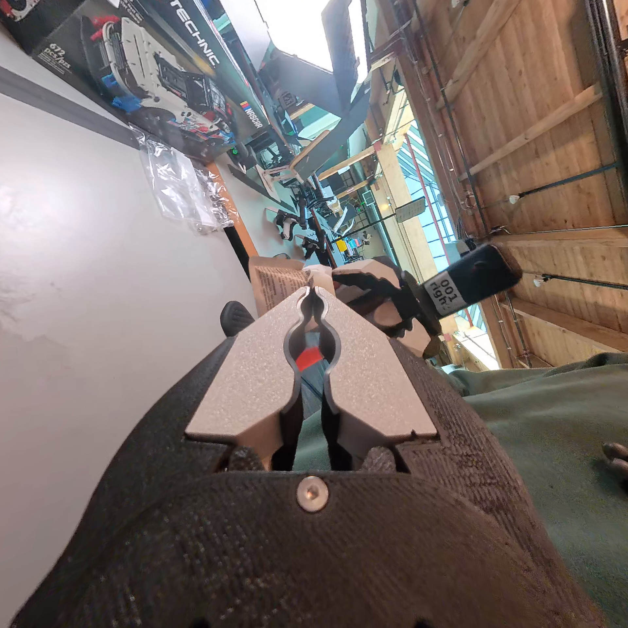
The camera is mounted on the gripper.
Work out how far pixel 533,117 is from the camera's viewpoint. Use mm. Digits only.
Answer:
3030
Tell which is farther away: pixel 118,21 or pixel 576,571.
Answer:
pixel 118,21
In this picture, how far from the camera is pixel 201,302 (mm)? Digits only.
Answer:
576
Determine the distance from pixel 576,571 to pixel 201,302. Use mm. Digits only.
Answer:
610
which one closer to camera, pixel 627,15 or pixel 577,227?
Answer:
pixel 627,15
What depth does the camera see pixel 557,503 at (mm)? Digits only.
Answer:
193
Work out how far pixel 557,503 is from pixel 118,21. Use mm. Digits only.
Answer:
796
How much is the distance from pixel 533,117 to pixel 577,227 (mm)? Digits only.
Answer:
1354
